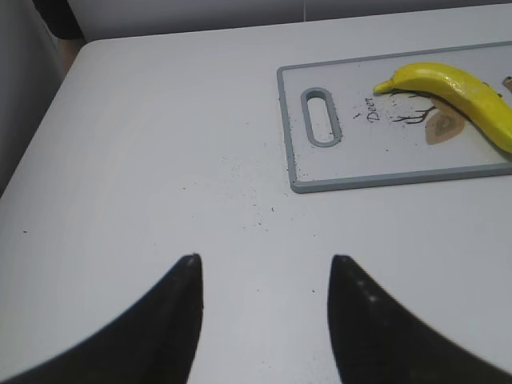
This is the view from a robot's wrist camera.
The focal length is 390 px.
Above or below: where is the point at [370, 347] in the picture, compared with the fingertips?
below
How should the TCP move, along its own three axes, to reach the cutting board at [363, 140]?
11.7 cm right, 4.4 cm down, 34.2 cm forward
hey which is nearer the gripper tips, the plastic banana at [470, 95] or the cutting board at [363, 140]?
the cutting board
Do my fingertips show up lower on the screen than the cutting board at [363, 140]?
yes
